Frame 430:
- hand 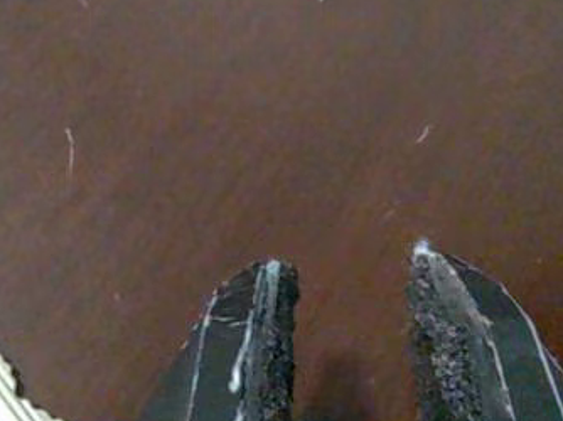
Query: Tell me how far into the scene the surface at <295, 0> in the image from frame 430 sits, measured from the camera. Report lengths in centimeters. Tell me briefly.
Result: 19.2 centimeters, roughly.
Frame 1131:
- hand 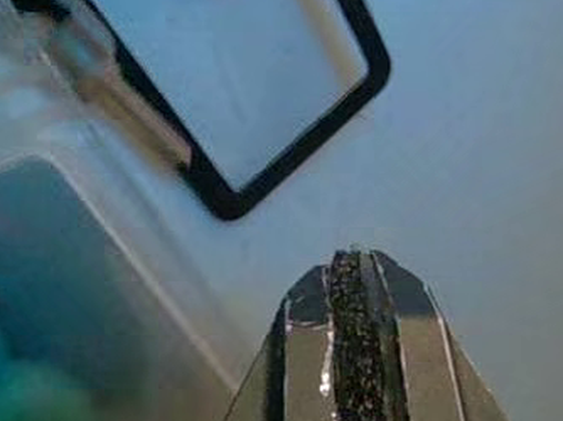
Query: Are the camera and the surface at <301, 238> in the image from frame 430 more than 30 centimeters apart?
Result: No
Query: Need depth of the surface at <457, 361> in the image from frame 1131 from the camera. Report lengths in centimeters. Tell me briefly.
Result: Looks like 8.1 centimeters.
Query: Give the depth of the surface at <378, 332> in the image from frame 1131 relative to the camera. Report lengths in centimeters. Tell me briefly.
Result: Depth: 8.3 centimeters.
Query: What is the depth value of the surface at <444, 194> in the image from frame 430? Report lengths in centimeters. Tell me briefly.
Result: Approximately 18.1 centimeters.
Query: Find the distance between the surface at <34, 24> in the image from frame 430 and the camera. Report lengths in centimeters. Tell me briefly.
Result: Looks like 17.2 centimeters.
